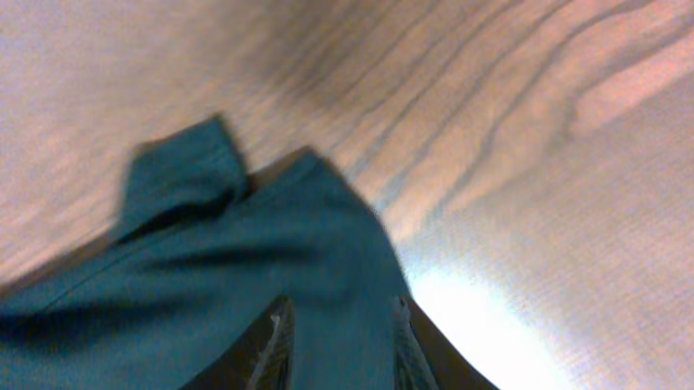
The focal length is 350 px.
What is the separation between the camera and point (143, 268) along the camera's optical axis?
0.186 metres

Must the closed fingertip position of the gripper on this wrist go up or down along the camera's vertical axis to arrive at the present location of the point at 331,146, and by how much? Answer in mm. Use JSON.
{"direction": "up", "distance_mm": 58}

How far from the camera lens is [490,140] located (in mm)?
167

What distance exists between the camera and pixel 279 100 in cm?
17.0

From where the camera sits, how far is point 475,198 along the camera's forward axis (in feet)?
0.565

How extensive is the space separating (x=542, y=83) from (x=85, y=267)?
0.252 metres

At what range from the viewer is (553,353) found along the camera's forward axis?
0.183 metres

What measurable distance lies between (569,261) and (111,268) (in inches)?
9.41

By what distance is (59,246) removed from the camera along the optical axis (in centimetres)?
19.1

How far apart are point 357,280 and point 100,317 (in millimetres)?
143

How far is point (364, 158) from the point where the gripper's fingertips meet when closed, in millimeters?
94

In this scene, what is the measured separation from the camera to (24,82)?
0.579 ft

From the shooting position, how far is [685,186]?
16.6 cm

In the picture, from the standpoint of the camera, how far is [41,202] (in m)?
0.187

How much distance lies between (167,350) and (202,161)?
0.347 ft

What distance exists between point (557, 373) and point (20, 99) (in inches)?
12.37

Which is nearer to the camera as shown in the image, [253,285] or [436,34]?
[436,34]

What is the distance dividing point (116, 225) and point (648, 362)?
28.9cm

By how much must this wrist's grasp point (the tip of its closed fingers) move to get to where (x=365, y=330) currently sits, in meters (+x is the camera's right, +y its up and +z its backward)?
(0.012, -0.038, -0.092)

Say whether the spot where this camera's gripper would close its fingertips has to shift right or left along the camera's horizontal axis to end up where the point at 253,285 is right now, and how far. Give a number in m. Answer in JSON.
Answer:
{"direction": "left", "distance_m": 0.047}

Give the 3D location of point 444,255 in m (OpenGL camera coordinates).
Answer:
(0.051, -0.031, -0.178)

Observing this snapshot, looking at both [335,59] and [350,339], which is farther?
[350,339]

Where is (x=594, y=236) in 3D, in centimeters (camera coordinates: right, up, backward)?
(12.4, -2.1, -17.2)

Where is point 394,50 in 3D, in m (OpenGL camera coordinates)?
(0.023, 0.067, -0.163)
